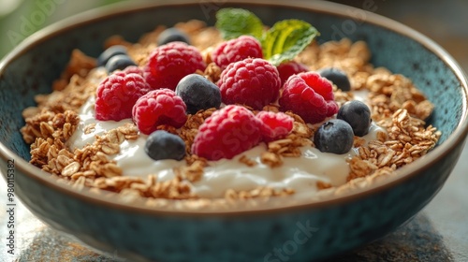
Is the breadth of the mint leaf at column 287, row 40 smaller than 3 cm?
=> yes
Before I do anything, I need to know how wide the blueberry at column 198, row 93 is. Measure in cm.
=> 1.6 cm
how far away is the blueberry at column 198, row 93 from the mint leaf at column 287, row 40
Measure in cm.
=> 5.8 cm
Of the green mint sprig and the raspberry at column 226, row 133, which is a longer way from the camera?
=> the green mint sprig
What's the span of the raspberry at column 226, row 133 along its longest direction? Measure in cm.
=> 2.3 cm
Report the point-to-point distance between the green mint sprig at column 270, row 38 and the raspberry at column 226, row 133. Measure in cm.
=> 7.7 cm
